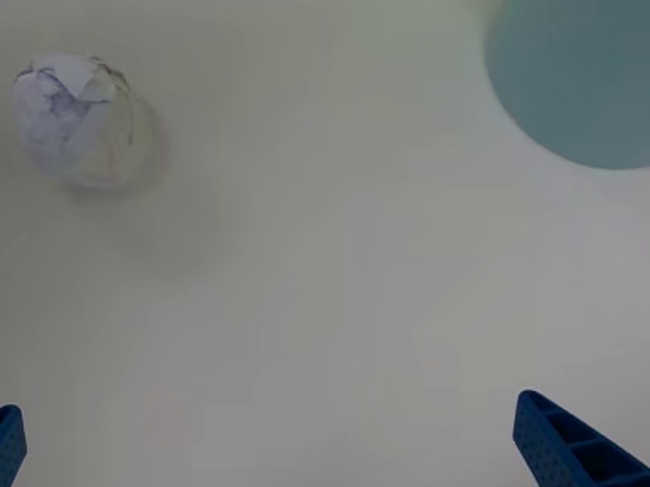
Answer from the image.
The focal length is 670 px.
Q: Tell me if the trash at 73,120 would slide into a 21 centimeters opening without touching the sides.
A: yes
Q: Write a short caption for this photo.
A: Gripper above a pale surface with a wrapped ball
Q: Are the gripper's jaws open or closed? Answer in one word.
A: Open
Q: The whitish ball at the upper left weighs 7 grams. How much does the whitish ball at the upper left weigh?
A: The whitish ball weighs 7 grams.
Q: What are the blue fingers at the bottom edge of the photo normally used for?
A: They are used for gripping and picking up objects.
